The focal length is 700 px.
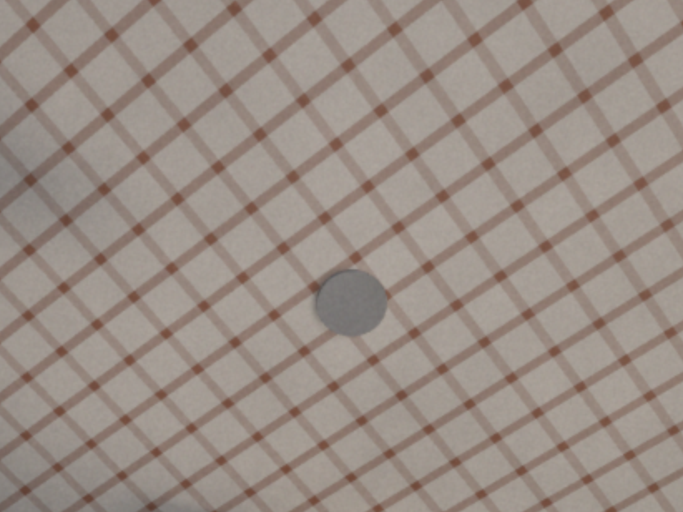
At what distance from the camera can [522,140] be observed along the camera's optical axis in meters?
0.216

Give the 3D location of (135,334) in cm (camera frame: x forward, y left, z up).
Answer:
(22.9, 6.9, -2.6)

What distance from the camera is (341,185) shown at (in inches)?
8.55

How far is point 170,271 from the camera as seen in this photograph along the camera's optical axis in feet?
0.730

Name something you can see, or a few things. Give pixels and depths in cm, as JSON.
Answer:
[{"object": "coin", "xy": [351, 303], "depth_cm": 22.7}]

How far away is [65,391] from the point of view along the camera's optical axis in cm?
23.4

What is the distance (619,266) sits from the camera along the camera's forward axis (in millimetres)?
231

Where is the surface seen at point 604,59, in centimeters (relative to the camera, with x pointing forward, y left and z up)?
(21.1, -7.5, 5.7)

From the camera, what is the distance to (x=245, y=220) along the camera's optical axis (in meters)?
0.219

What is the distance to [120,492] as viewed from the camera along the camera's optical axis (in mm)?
247

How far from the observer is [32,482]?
244 mm
